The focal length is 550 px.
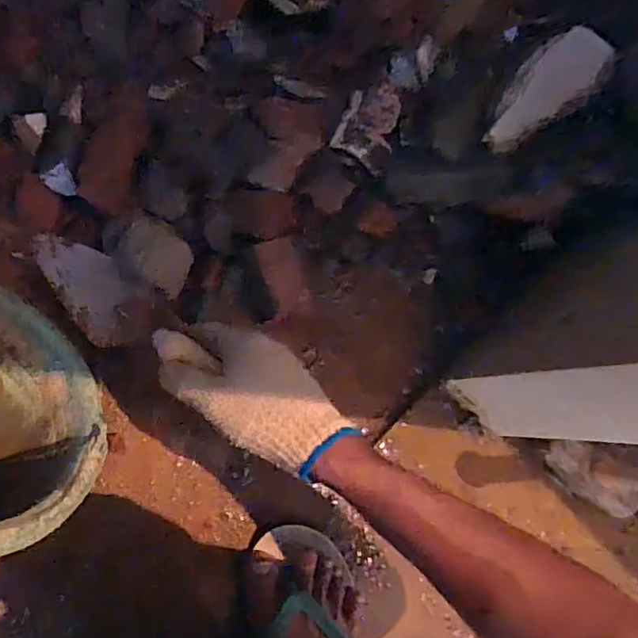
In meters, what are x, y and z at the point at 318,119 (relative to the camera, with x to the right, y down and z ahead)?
(-0.009, -0.188, 0.571)

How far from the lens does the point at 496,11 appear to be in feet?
1.830

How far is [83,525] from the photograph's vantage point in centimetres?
51.2

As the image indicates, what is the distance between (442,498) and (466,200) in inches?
13.27

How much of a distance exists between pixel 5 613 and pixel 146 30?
54.3 cm

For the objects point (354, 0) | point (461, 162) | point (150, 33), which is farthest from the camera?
point (461, 162)

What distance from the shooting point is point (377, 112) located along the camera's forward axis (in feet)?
1.956

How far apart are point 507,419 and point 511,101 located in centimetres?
29.6

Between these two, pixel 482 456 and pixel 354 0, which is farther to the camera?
pixel 482 456

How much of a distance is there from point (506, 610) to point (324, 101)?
458 mm

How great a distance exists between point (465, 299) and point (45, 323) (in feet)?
1.436

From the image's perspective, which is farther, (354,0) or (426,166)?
(426,166)

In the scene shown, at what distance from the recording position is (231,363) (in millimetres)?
420

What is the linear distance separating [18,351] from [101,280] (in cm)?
10.1

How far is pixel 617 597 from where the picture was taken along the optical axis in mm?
359

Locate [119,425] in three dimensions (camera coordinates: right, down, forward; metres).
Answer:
(-0.199, 0.108, 0.505)

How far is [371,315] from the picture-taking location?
2.127 feet

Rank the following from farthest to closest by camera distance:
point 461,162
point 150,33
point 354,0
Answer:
point 461,162 > point 354,0 > point 150,33

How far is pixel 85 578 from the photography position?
1.603ft

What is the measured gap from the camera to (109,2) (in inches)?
17.80

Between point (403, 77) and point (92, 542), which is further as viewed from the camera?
point (403, 77)

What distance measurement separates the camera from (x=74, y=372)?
438mm

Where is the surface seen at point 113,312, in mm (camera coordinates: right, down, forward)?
(-196, -4, 492)
